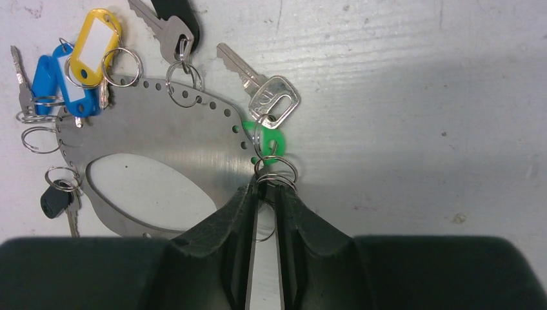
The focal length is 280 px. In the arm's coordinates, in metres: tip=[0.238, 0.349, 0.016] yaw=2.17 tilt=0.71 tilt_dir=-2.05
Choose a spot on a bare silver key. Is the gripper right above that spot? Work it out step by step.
Bare silver key: at (25, 93)
Spot straight below the gripper: (268, 186)
Gap right in the image ≈ -0.194 m
Gap up in the image ≈ 0.045 m
Image right, in the arm's axes = (cos(yaw), sin(yaw)) = (cos(2.17), sin(2.17)) = (-0.564, 0.826)
Image up, in the arm's axes = (-sin(yaw), cos(yaw)) = (-0.826, -0.564)
Move = gap right * image right + gap up * image up = -0.194 * (-0.564, 0.826) + 0.045 * (-0.826, -0.564) = (0.072, -0.186) m
New position = tip + move = (0.238, 0.349) + (0.072, -0.186) = (0.310, 0.163) m
Distance to move = sqrt(0.072^2 + (-0.186)^2) = 0.199 m
Lined up (within 0.02 m)? 0.199 >= 0.02, so no
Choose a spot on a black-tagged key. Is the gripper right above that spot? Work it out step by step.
Black-tagged key: at (55, 200)
Spot straight below the gripper: (268, 186)
Gap right in the image ≈ -0.185 m
Gap up in the image ≈ -0.038 m
Image right, in the arm's axes = (cos(yaw), sin(yaw)) = (cos(2.17), sin(2.17)) = (-0.564, 0.826)
Image up, in the arm's axes = (-sin(yaw), cos(yaw)) = (-0.826, -0.564)
Move = gap right * image right + gap up * image up = -0.185 * (-0.564, 0.826) + (-0.038) * (-0.826, -0.564) = (0.136, -0.131) m
New position = tip + move = (0.238, 0.349) + (0.136, -0.131) = (0.374, 0.218) m
Distance to move = sqrt(0.136^2 + (-0.131)^2) = 0.189 m
Lined up (within 0.02 m)? 0.189 >= 0.02, so no
